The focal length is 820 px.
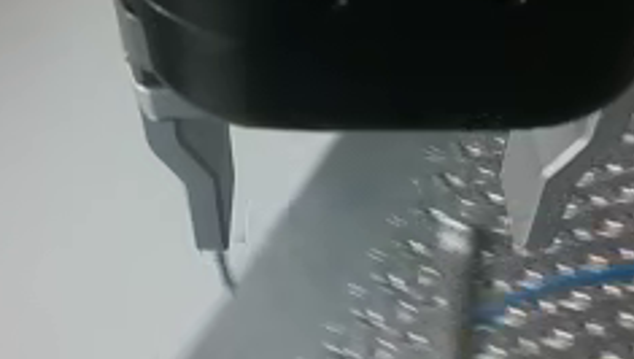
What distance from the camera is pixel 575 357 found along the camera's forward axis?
332 millimetres

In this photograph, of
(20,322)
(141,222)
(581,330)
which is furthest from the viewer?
(141,222)

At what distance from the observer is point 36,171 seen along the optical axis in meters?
0.413

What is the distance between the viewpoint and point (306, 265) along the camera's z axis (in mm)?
368

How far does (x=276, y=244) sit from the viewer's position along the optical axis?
376mm

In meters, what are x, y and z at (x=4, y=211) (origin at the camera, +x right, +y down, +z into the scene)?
(-0.153, 0.016, 0.401)

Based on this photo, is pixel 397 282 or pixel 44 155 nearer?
pixel 397 282

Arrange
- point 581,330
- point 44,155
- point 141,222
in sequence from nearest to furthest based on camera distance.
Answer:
point 581,330 → point 141,222 → point 44,155

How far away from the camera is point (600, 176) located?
1.245 feet

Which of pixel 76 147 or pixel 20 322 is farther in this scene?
pixel 76 147

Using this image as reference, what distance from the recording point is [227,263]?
0.373 metres

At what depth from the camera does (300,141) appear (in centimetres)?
40.8

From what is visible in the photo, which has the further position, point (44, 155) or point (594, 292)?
point (44, 155)

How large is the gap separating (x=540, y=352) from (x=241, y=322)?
12.6cm

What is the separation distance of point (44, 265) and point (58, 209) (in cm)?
3.1

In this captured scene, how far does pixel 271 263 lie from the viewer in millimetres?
371

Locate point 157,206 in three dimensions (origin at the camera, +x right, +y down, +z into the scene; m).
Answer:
(-0.077, 0.013, 0.394)

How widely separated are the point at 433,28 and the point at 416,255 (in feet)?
0.951

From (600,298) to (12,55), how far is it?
335 mm

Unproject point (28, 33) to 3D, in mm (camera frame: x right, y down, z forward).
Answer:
(-165, -83, 470)

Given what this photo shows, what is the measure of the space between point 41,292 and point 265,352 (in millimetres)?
109

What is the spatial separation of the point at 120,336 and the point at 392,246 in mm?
127

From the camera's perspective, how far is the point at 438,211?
1.237 feet
